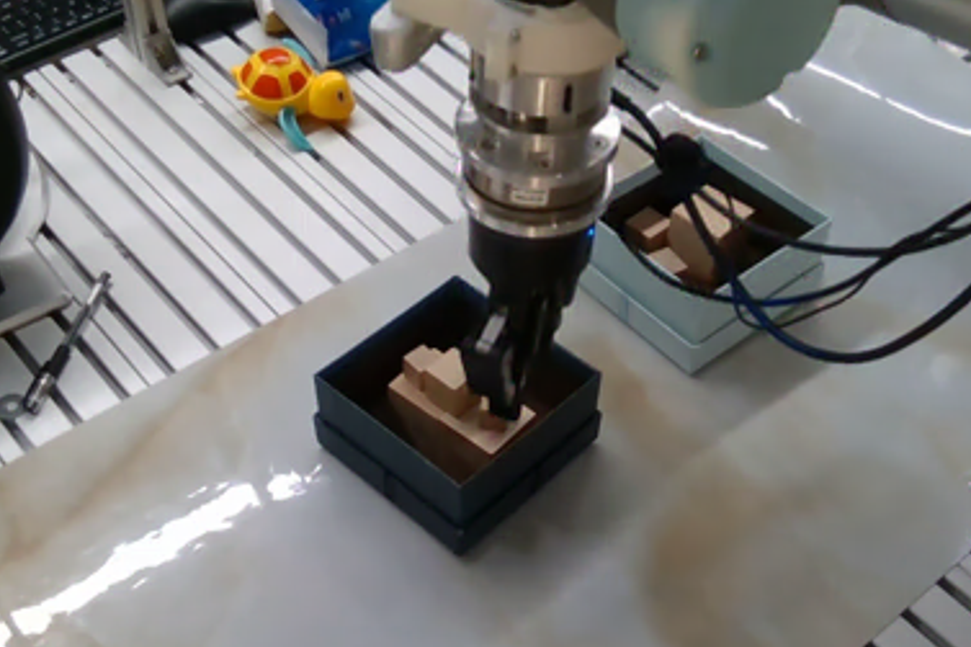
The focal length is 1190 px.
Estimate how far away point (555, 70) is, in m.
0.58
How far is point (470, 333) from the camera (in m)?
0.69
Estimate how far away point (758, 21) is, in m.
0.45
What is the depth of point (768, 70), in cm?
47.5
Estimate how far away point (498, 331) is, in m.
0.69
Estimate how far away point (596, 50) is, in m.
0.58
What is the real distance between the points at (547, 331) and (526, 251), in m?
0.13
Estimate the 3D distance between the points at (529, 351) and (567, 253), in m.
0.08
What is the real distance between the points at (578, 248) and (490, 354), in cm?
7.8
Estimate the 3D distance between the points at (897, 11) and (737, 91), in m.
0.07
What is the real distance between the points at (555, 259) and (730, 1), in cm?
24.3
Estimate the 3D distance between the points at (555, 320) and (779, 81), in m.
0.32
